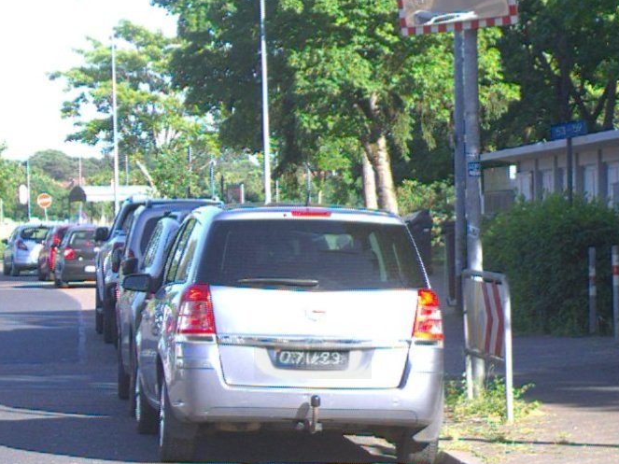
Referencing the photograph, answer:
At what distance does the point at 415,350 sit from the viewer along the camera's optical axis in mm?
19215

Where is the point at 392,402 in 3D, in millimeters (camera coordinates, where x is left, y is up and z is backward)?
(-509, -1035, -19541)

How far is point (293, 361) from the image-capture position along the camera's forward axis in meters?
19.1

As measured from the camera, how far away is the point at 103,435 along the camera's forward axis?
19429 mm

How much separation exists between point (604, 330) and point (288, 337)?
11697 millimetres

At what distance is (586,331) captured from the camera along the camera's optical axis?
99.3 ft

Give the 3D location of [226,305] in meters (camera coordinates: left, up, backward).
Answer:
(0.50, -0.44, -19.15)

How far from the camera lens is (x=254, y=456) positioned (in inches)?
709

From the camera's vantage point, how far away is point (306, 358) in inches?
753

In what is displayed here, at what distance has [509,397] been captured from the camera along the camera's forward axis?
22.3 meters

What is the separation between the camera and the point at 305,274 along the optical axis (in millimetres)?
19117

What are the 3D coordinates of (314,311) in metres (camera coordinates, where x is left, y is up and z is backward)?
(-0.03, -0.47, -19.14)

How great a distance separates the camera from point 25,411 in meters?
21.9
